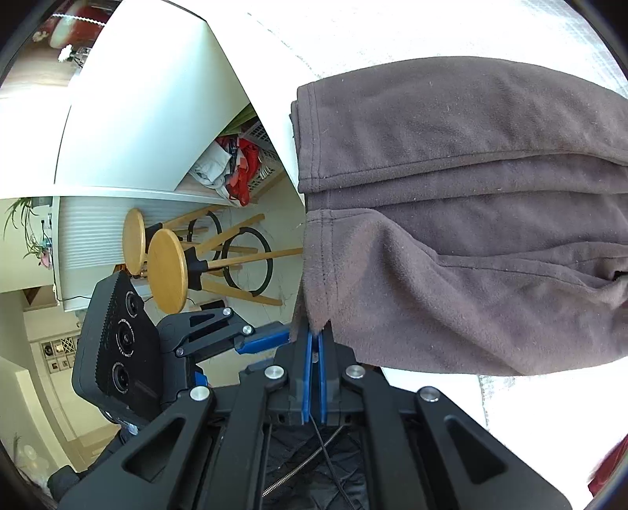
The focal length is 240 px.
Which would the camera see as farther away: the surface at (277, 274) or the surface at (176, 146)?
The surface at (277, 274).
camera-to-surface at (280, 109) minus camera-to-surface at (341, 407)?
~17.8 centimeters.
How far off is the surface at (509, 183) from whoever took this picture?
~12.3 centimeters.
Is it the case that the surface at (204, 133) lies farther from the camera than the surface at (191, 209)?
No.
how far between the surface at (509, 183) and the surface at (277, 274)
~139.3 centimeters.
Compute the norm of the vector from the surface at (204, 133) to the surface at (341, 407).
~104.3 centimeters.
